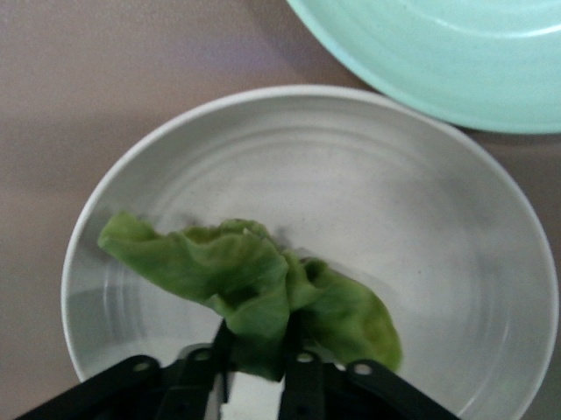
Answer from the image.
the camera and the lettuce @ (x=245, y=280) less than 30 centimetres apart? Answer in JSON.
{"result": true}
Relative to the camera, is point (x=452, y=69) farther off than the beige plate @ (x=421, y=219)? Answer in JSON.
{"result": false}
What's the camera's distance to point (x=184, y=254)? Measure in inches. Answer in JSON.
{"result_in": 4.8}
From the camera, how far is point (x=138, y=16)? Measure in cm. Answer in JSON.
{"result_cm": 12.1}
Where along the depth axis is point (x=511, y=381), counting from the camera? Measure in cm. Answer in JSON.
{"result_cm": 14.2}
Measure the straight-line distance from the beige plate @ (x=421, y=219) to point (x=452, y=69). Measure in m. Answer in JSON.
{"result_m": 0.056}
